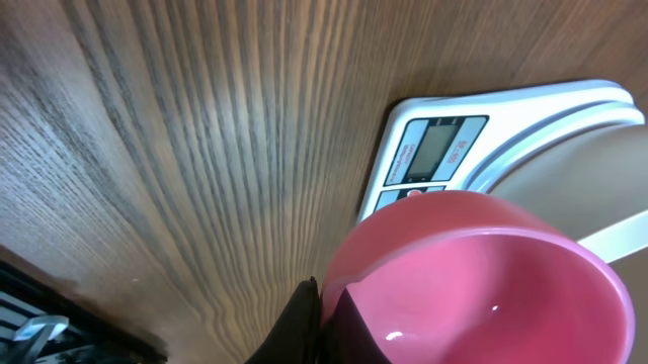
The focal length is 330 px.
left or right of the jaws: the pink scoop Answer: Right
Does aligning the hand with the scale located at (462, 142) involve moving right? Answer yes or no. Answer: Yes
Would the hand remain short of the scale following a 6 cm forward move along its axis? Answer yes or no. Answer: Yes
